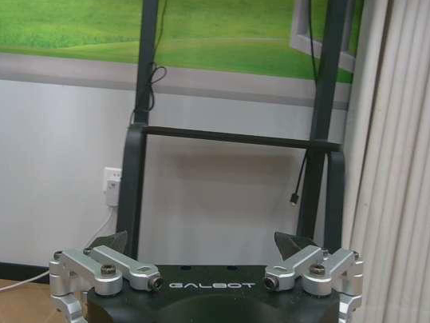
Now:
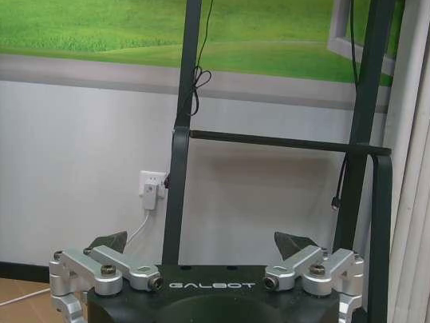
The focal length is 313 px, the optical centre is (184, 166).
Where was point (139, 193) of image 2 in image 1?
[102, 189]
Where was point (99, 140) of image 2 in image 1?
[62, 136]
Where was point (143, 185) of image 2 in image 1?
[106, 182]
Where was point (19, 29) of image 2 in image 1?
out of view
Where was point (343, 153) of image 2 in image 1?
[304, 150]
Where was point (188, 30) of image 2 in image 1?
[145, 26]
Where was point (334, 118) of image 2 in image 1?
[296, 115]
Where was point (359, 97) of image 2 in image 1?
[318, 93]
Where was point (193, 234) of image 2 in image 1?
[158, 231]
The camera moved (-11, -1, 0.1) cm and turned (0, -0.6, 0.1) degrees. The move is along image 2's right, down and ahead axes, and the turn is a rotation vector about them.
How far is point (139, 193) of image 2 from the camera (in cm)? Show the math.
Match in image 1: (102, 189)
Lens distortion: small
Corrected for the turn = (102, 189) rotated by (0, 0.6, -0.1) degrees = (106, 189)
Shift in x = 106 - 139 = -33 px
Pixels from centre = 106 - 184 = -78 px
Depth = (focal length * move right - pixels from centre * move ahead) / shift = (313 * (-11) - (-78) * 0.1) / (-33) = (-3443 - (-7.8)) / (-33) = -3435.2 / (-33) = 104.1 cm
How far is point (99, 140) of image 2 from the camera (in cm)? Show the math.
Match in image 1: (62, 136)
Lens distortion: small
Corrected for the turn = (62, 136) rotated by (0, 0.6, -0.1) degrees = (66, 136)
Shift in x = 66 - 99 = -33 px
Pixels from centre = 66 - 184 = -118 px
Depth = (focal length * move right - pixels from centre * move ahead) / shift = (313 * (-11) - (-118) * 0.1) / (-33) = (-3443 - (-11.8)) / (-33) = -3431.2 / (-33) = 104.0 cm
